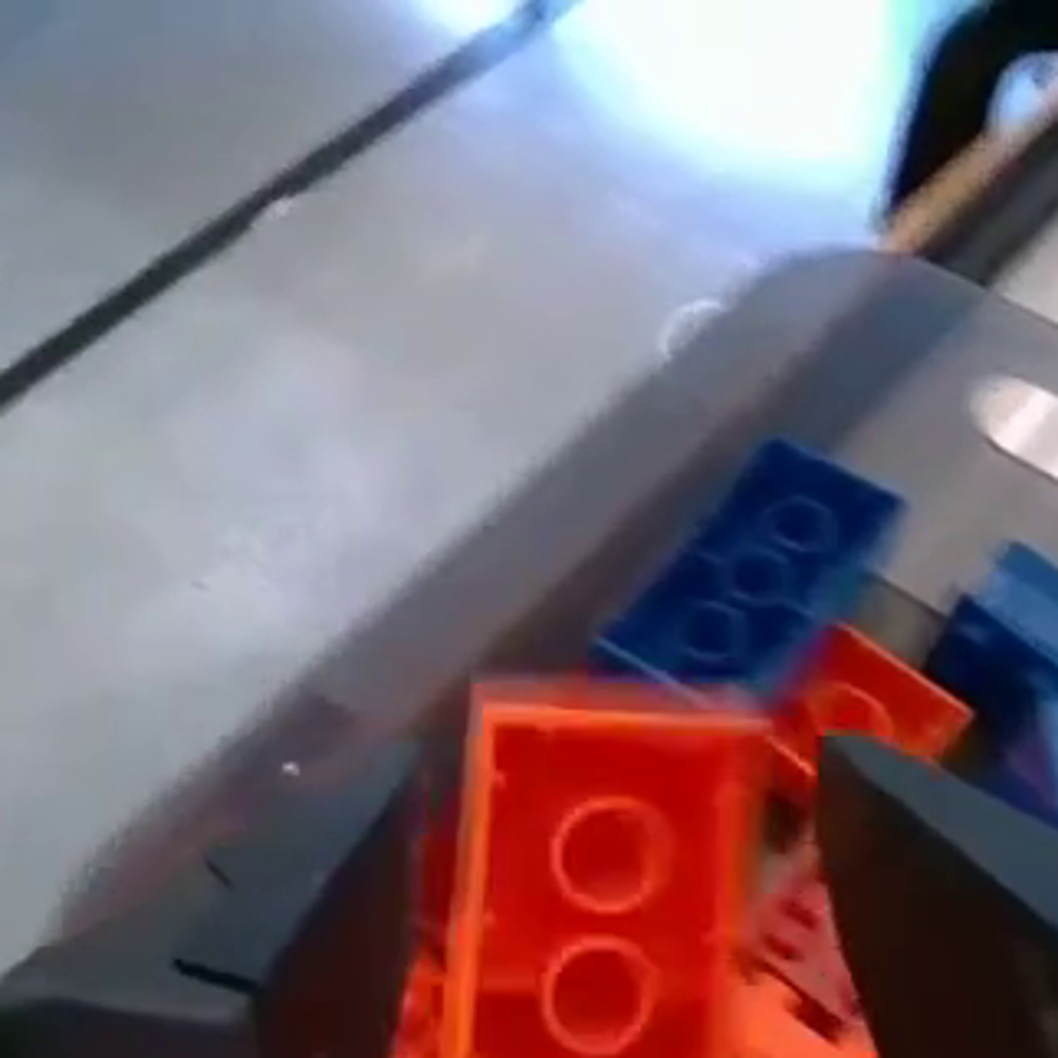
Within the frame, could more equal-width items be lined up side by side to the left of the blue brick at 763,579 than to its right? yes
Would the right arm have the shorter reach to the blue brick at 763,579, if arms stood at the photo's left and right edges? yes
